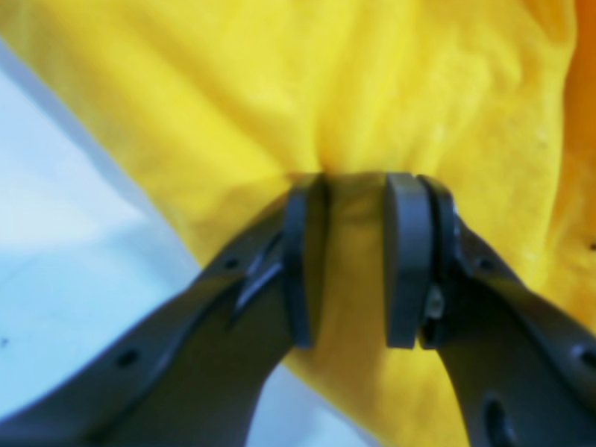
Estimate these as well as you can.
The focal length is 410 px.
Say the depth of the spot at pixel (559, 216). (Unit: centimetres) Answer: around 12.9 centimetres
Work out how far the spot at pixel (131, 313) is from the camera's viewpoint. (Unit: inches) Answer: around 4.5 inches
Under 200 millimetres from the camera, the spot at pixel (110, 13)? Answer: yes
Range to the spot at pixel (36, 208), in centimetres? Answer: around 11.2 centimetres
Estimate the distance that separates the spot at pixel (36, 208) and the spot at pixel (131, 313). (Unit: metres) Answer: around 0.035 metres
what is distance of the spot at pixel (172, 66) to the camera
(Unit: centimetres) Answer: around 10.8 centimetres
